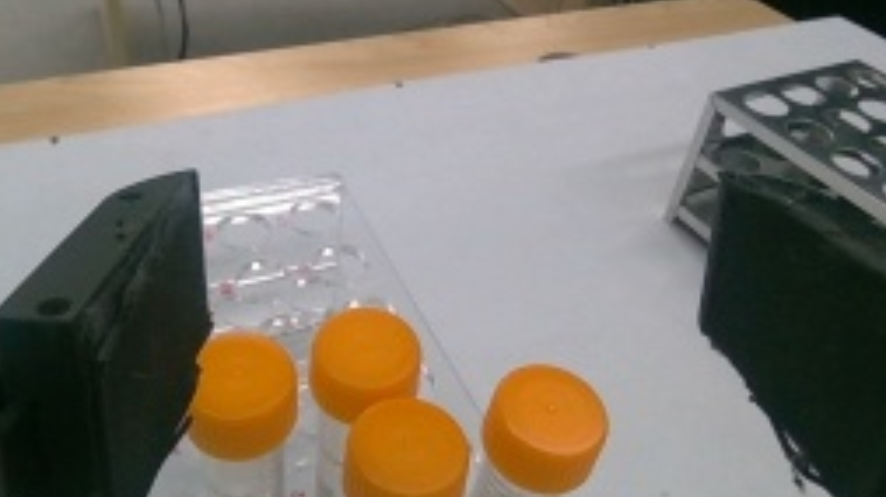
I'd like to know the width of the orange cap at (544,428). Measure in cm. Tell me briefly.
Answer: Just about 2.0 cm.
